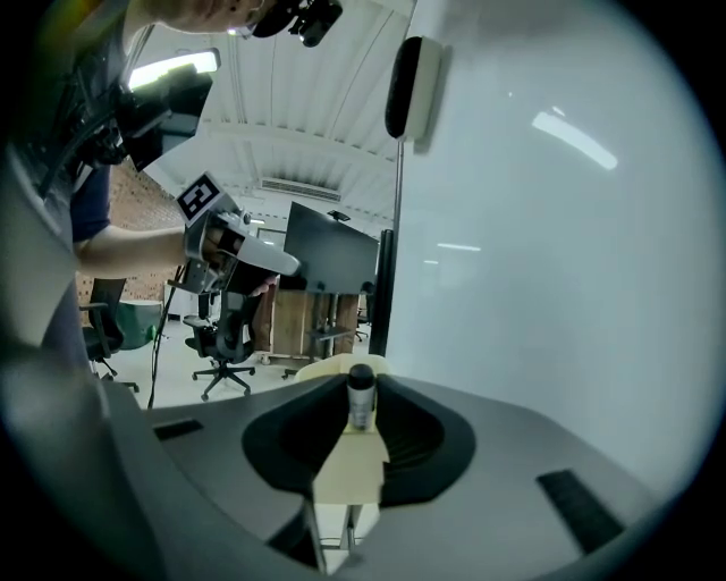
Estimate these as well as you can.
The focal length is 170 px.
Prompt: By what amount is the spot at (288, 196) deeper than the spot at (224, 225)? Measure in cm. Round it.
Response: ~258 centimetres

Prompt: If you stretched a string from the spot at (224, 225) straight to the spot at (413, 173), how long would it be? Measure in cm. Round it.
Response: ~23 centimetres

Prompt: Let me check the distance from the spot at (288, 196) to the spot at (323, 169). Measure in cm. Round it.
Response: ~80 centimetres

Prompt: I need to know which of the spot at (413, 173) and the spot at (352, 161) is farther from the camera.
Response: the spot at (352, 161)

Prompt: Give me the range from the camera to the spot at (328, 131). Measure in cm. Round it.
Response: ~166 centimetres

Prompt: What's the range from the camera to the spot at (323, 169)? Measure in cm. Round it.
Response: ~250 centimetres

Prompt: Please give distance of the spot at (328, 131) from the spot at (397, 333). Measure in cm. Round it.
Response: ~251 centimetres

